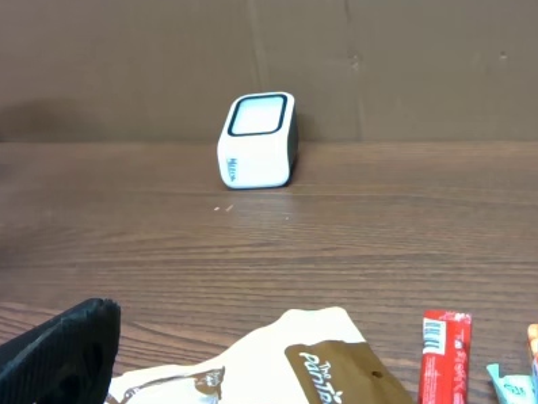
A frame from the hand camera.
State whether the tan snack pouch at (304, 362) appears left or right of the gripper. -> left
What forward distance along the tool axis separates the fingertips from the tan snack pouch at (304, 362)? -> 13 cm
